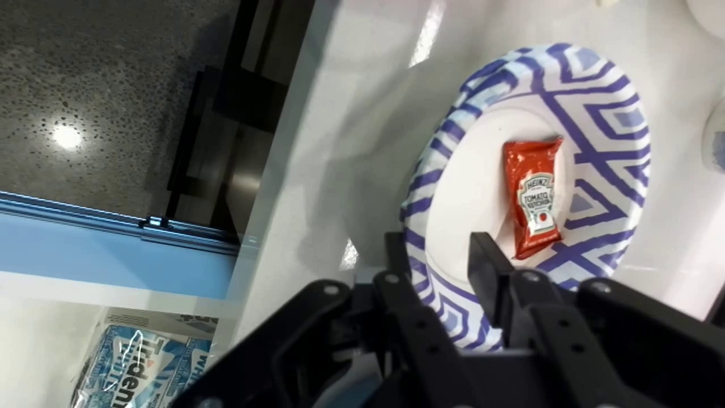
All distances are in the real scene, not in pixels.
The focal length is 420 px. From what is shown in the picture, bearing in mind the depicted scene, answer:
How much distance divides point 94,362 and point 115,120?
2.519ft

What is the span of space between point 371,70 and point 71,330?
284 mm

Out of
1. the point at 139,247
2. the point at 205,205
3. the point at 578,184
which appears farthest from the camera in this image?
the point at 205,205

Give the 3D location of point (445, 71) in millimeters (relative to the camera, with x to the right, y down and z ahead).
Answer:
(38, -64, 198)

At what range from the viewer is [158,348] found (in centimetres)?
28.0

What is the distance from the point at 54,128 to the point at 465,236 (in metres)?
0.94

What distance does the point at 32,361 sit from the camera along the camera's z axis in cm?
29.6

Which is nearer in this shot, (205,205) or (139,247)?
(139,247)

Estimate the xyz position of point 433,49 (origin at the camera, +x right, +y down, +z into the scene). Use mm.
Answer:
(32, -73, 192)

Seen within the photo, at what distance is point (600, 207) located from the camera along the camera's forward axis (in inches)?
8.42

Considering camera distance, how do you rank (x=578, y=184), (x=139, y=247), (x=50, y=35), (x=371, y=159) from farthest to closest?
1. (x=50, y=35)
2. (x=139, y=247)
3. (x=578, y=184)
4. (x=371, y=159)

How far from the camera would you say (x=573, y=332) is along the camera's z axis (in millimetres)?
94

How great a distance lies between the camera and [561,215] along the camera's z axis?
228mm

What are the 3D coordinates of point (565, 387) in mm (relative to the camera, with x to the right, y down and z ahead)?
(38, 34, 78)

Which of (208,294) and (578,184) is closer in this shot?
(578,184)

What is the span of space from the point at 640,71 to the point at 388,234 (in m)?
0.20

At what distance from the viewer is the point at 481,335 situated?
203 mm

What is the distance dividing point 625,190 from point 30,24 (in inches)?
40.01

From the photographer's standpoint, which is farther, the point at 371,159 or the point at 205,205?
the point at 205,205

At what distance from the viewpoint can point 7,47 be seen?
0.78 meters

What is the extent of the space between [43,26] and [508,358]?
40.41 inches

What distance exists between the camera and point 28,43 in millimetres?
794

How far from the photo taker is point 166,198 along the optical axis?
96.3cm
